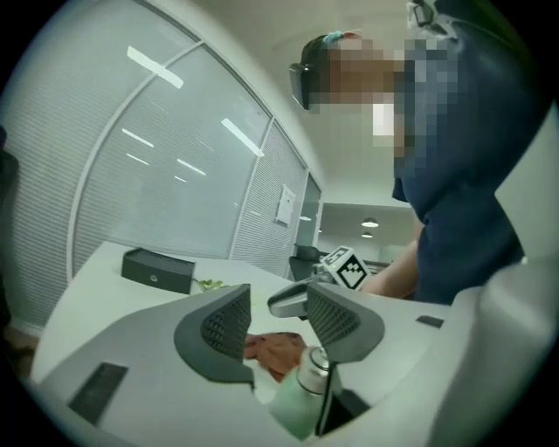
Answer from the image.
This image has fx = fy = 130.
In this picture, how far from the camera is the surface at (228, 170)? 96.2 centimetres
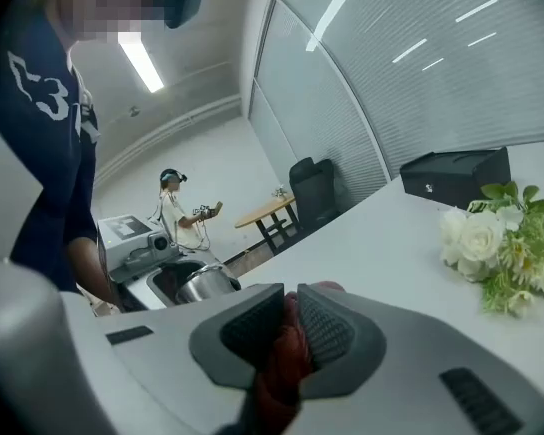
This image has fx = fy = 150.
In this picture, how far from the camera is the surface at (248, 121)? 270.5 centimetres
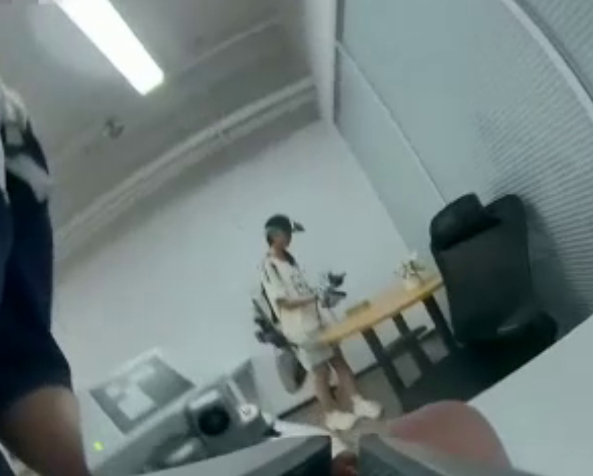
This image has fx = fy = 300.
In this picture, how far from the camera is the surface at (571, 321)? 96.4 centimetres
